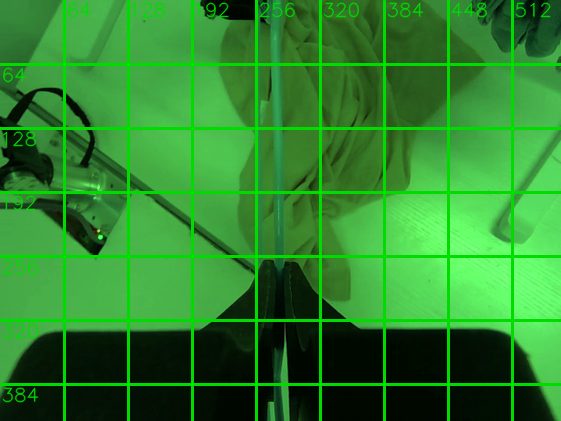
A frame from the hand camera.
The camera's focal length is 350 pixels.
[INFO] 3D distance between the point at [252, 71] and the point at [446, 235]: 31.6 cm
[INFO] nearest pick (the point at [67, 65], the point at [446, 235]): the point at [446, 235]
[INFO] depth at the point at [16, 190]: 44.9 cm
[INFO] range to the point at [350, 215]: 44.3 cm
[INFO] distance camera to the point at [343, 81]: 40.6 cm
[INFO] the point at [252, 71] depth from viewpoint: 44.4 cm
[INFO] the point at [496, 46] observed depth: 41.2 cm
